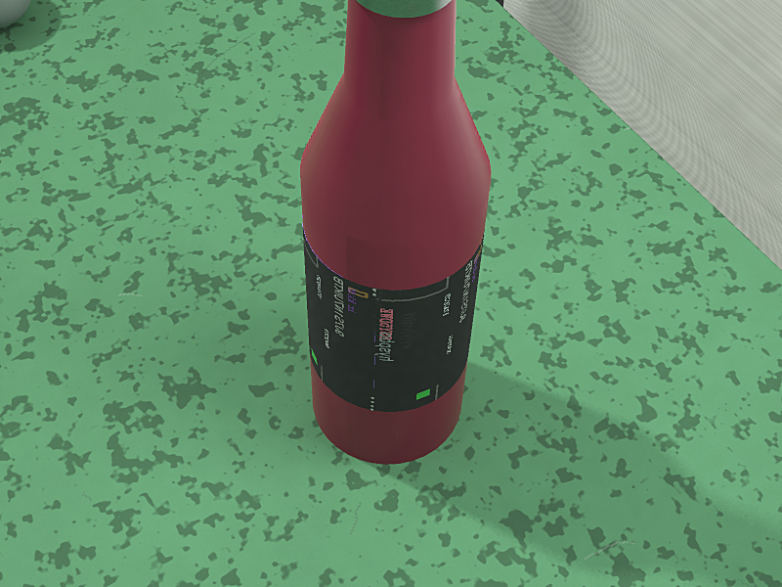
Operator: At what distance from the camera does pixel (462,190) appear?
Robot: 382 mm.
Operator: Camera-to-pixel (93,168) range?
Robot: 579 mm.
Operator: I want the depth gap: how far behind pixel (337,108) is pixel (328,49)?
Robot: 257 mm.
Operator: Assess if pixel (3,6) is at a larger distance from the camera than pixel (435,317). Return a boolean.
Robot: True
Operator: How far away does pixel (371,322) sit from the point where this was shot?
Robot: 417 mm.
Operator: How far is pixel (371,322) located from pixel (435,317)?
Robot: 21 mm.
Operator: Distance from pixel (3,6) to pixel (462,190)?
Robot: 322 mm.
Operator: How distant is pixel (328,49) from pixel (337,108)?
Robot: 266 mm.
